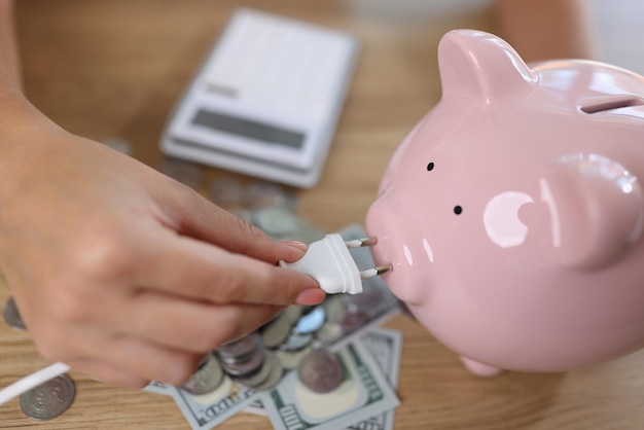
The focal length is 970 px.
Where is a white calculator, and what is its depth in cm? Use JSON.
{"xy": [265, 99], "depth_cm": 65.3}
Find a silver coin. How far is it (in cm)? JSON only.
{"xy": [48, 398], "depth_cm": 50.6}
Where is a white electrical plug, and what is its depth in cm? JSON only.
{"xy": [335, 264], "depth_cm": 45.9}
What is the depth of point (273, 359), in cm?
53.3
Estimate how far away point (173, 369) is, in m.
0.417
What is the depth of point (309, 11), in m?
0.758
